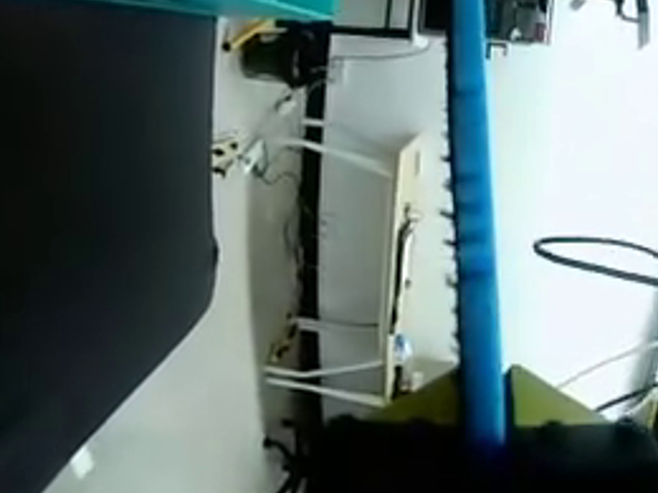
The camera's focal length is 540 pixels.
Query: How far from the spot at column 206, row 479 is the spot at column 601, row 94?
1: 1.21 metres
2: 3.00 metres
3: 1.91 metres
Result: 2
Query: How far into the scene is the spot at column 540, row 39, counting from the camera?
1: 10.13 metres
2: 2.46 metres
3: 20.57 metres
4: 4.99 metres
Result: 2
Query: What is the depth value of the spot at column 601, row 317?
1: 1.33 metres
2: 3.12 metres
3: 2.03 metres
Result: 2
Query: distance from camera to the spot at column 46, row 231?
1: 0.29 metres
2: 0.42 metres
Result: 2
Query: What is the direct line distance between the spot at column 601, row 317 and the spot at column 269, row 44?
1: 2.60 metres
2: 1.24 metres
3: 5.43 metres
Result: 1
